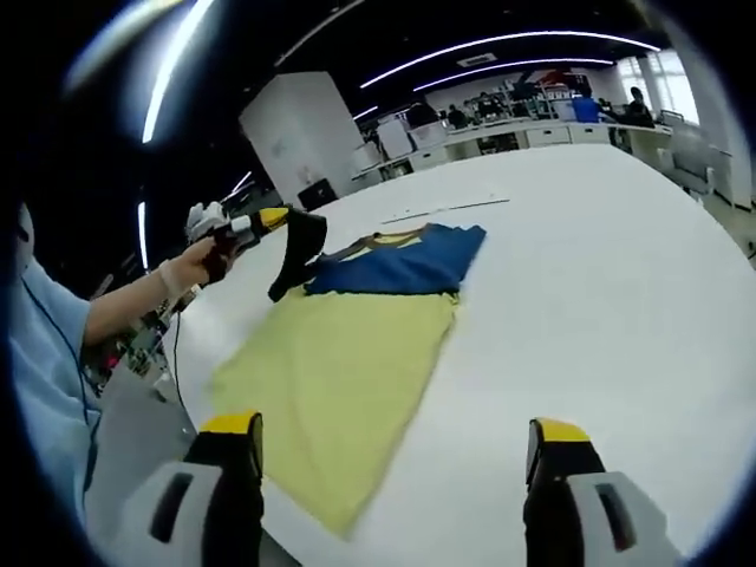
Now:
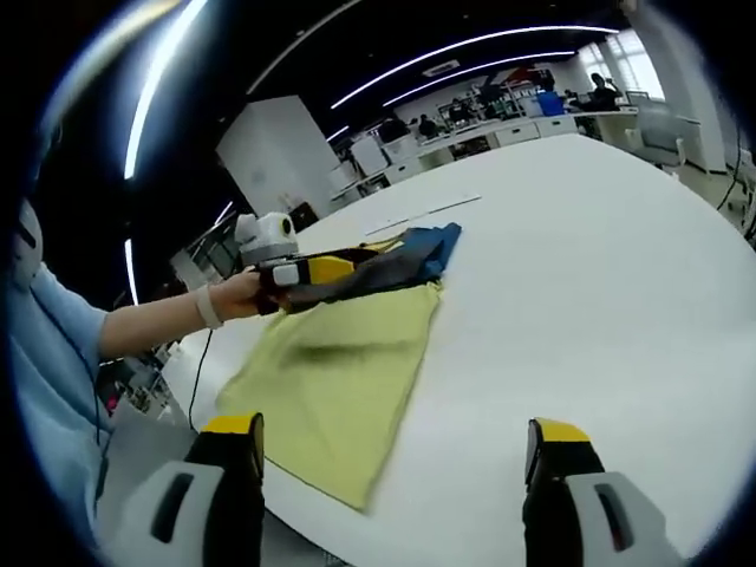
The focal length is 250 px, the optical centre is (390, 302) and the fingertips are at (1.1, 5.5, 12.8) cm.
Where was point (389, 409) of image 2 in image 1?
[390, 425]
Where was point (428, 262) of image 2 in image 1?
[446, 269]
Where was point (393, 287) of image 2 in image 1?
[407, 292]
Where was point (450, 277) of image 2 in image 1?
[469, 289]
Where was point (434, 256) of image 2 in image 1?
[453, 263]
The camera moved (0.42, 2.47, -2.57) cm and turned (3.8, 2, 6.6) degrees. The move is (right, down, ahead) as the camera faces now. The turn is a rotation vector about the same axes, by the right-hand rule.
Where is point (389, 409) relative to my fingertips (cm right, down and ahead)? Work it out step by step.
Same point in image 1: (390, 425)
Lens distortion: too large to triangulate
Depth by eye ≈ 18.6 cm
Right of the camera ≈ -0.1 cm
Down from the camera ≈ 8.5 cm
From the fingertips = (right, down, depth) − fingertips = (-0.1, 8.5, 18.6) − (1.1, 5.5, 12.8) = (-1.2, 3.0, 5.8) cm
Between the fingers? no
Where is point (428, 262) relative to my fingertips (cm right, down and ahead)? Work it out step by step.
Same point in image 1: (446, 269)
Lens distortion: small
Corrected for the turn = (446, 269) rotated by (-3.8, -2, -6.6) degrees = (433, 280)
Parallax in y = 280 − 262 = 18 px
Pixels from centre = 280 − 302 = -22 px
Depth = (focal length × move down − pixels from centre × move ahead) / parallax = (250 × 2.47 − (-22) × (-2.57)) / 18 = (617.5 − 56.54) / 18 = 560.96 / 18 = 31.2 cm
Right of the camera = (x − centre x) × depth / focal length = (428 − 390) × 31.2 / 250 = 4.7 cm
Down from the camera = (y − centre y) × depth / focal length = (262 − 302) × 31.2 / 250 = -5.0 cm
From the fingertips = (right, down, depth) − fingertips = (4.7, -5.0, 31.2) − (1.1, 5.5, 12.8) = (3.6, -10.5, 18.4) cm
Between the fingers? no
